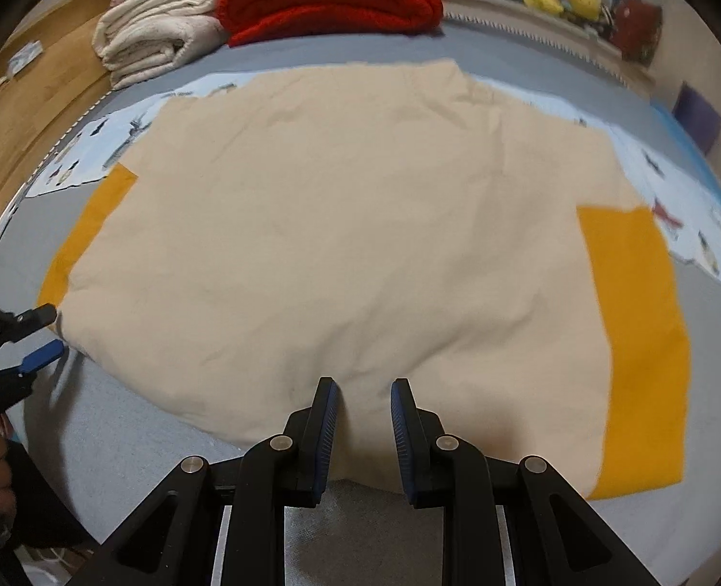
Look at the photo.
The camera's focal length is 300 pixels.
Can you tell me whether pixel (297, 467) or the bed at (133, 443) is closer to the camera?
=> pixel (297, 467)
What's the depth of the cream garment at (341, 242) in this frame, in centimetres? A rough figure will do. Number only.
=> 16
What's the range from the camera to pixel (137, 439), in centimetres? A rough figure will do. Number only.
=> 15
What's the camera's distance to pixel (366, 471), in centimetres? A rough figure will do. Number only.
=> 13
